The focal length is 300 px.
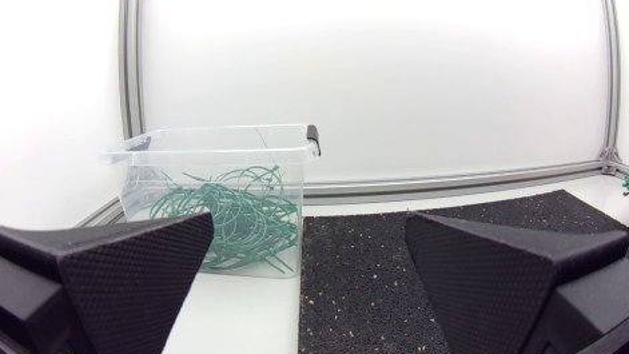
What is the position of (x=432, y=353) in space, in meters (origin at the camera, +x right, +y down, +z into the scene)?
(0.108, 0.166, 0.232)

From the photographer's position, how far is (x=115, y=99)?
51.7cm

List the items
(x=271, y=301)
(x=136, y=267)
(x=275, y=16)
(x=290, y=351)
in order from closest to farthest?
(x=136, y=267)
(x=290, y=351)
(x=271, y=301)
(x=275, y=16)

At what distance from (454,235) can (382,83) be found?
21.91 inches

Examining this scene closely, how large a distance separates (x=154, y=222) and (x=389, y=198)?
0.570 m

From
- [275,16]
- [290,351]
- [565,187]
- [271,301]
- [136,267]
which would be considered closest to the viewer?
[136,267]

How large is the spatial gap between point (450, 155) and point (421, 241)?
1.991 ft

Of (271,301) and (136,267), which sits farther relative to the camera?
(271,301)

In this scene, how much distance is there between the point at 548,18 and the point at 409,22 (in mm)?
428

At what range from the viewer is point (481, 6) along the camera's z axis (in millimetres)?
533

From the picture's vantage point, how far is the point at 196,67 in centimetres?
56.8

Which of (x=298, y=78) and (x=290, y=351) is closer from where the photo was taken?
(x=290, y=351)

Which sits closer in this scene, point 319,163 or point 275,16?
point 275,16

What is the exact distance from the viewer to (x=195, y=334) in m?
0.274

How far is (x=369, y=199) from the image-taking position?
61.4cm

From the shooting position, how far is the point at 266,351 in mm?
260

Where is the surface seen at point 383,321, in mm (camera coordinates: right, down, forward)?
(71, 150, 282)

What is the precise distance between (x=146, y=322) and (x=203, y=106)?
58.6 cm

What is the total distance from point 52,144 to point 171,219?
452 mm

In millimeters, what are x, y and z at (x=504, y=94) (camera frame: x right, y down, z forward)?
(453, -182, 599)

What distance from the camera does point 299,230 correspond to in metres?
0.361

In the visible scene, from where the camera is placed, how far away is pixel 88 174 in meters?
0.445

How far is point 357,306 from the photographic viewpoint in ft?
1.013
